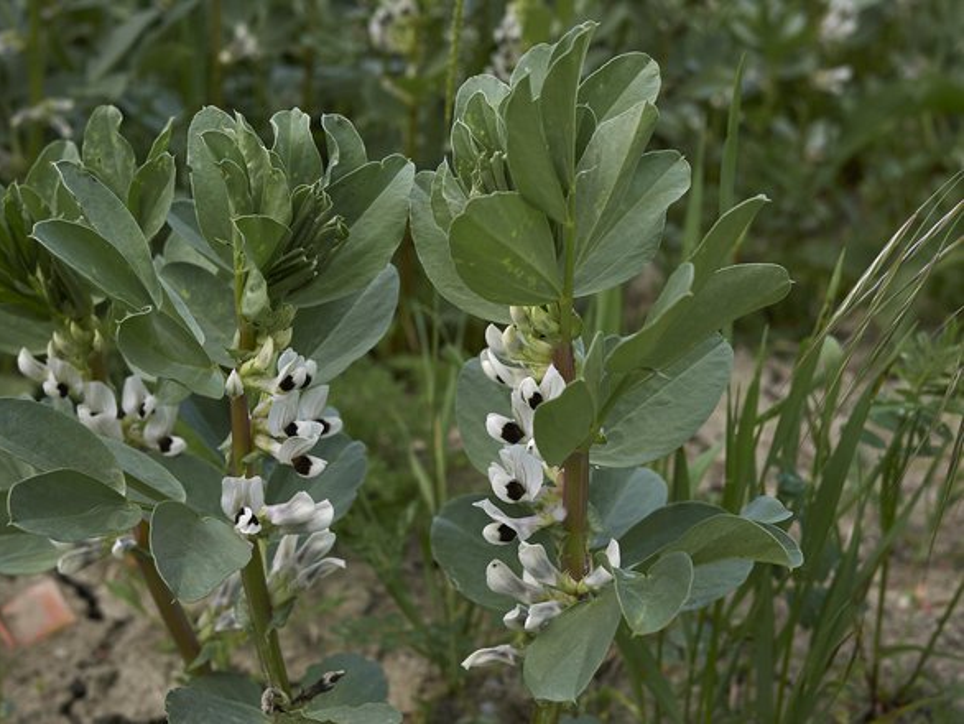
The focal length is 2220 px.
the broken brick piece located at (x=32, y=614) depth estimate: 1.96 m
the thick green stem located at (x=166, y=603) z-depth: 1.50 m
the broad bean plant located at (x=570, y=385) range from camera: 1.20 m
the green leaf located at (x=563, y=99) or the plant stem located at (x=255, y=563) farther away: The plant stem
the flower cluster located at (x=517, y=430) observed depth: 1.33 m
the spot at (x=583, y=216) observed depth: 1.26 m
3D dist the green leaf located at (x=563, y=99) to the plant stem located at (x=255, y=563): 0.38 m
